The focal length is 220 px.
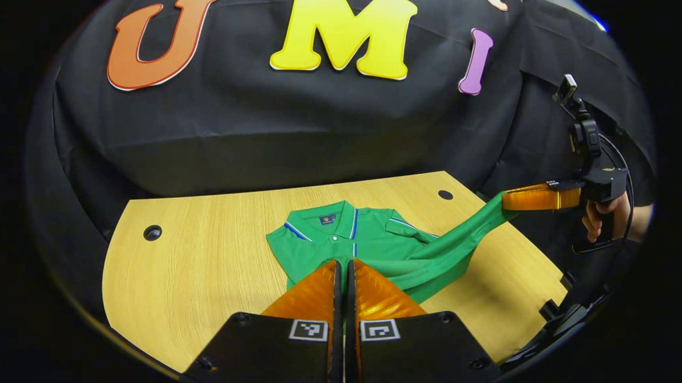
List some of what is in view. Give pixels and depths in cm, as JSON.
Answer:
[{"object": "green shirt", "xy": [349, 240], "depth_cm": 41.6}]

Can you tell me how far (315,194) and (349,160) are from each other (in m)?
0.139

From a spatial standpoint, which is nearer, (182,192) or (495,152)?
(182,192)

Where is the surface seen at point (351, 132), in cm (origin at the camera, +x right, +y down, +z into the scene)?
(2.6, -16.9, 51.5)

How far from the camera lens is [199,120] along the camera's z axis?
0.369 meters

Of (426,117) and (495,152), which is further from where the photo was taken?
(495,152)

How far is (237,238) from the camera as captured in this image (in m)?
0.385

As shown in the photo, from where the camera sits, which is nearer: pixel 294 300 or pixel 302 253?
pixel 294 300

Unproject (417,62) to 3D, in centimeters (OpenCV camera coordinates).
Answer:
(20.5, -38.9, 44.5)

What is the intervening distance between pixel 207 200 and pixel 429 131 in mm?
675

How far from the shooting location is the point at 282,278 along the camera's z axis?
1.066 feet

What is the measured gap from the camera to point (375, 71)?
428 millimetres

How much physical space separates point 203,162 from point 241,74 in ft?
0.811

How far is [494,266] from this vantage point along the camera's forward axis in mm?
361

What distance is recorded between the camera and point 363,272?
0.128 meters

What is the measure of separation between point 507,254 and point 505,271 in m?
0.065

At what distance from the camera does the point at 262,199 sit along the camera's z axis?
0.502m

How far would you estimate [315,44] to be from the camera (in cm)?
35.2
